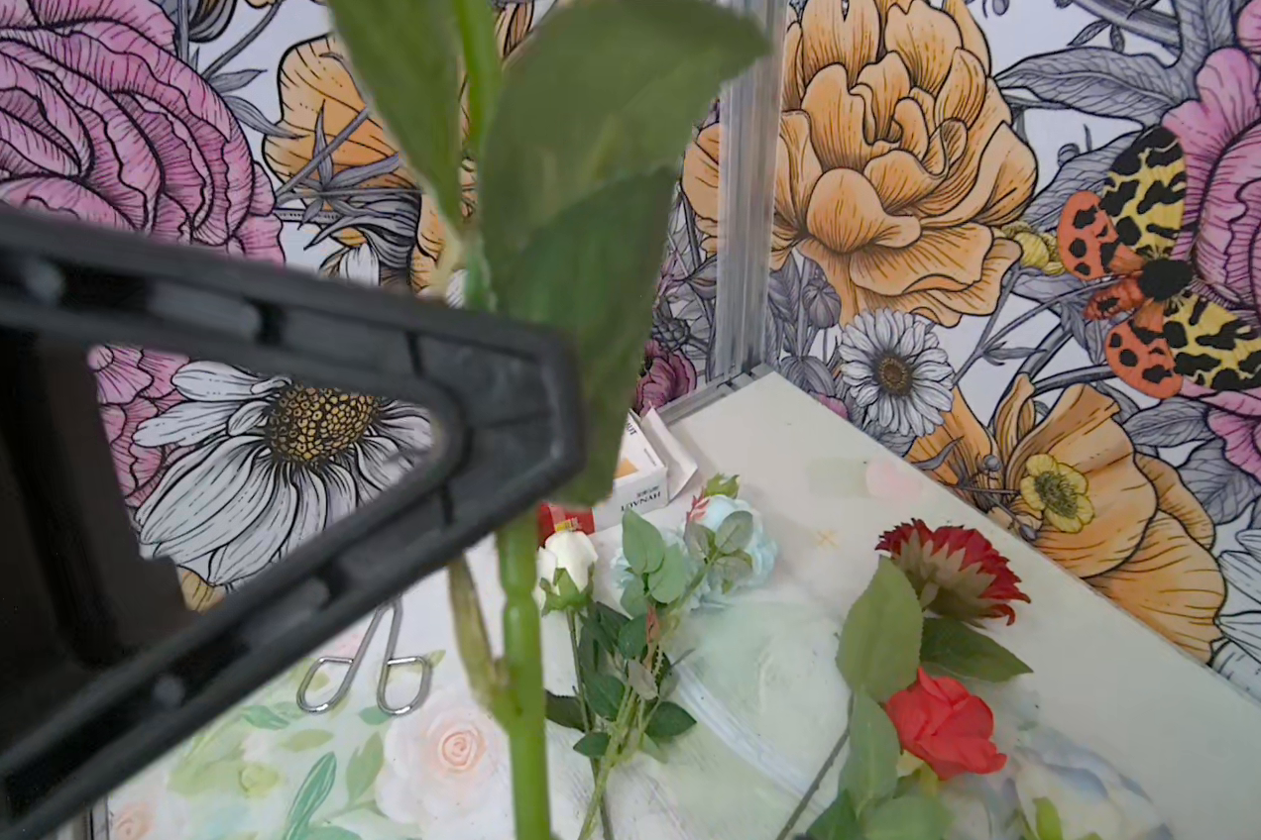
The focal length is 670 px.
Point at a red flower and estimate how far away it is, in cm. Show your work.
Pixel: (941, 717)
Endpoints: (924, 761), (974, 696)
Apparent size = sqrt((974 - 924)^2 + (761 - 696)^2) = 82 px
Physical size ≈ 5.3 cm
Distance = focal length * physical size / apparent size = 670 * 5.3 / 82 = 43.3 cm
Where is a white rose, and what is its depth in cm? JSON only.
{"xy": [1106, 808], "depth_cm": 36.3}
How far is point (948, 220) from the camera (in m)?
0.506
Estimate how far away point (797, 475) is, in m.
0.622
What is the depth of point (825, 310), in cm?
65.2
